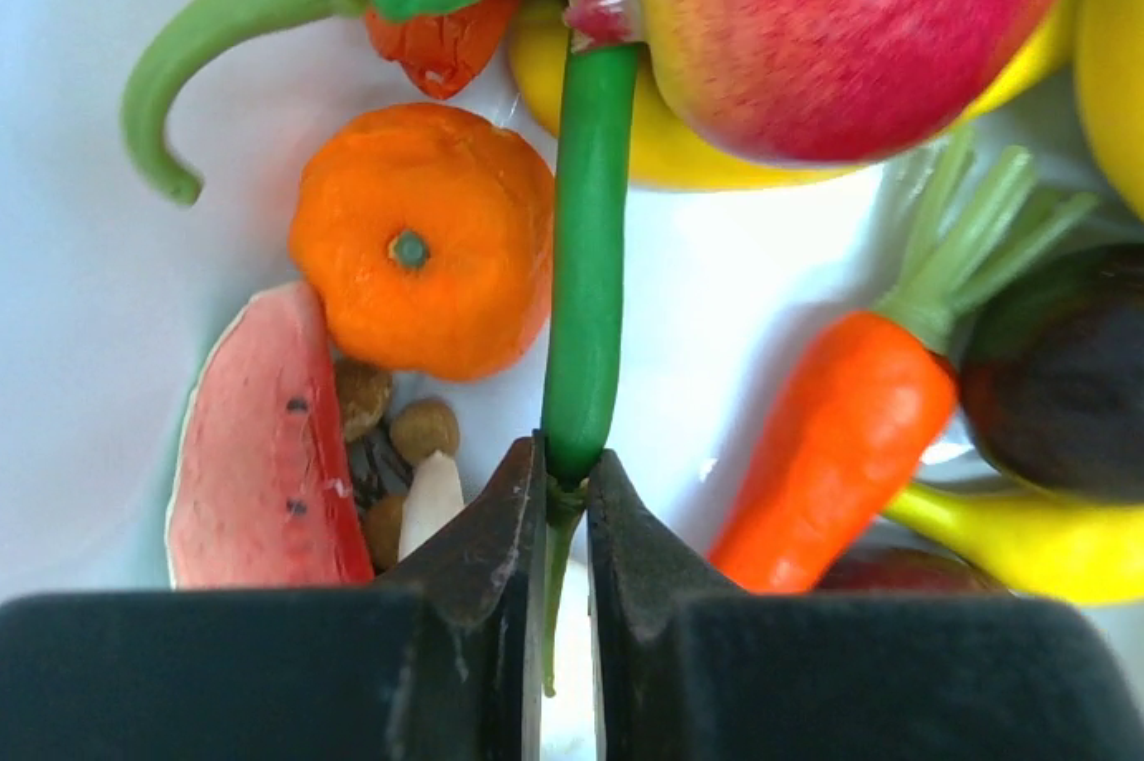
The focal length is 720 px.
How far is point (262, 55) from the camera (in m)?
0.170
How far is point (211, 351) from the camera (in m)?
0.179
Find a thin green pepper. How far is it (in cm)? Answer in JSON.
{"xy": [598, 90], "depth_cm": 13.8}
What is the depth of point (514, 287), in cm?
17.0
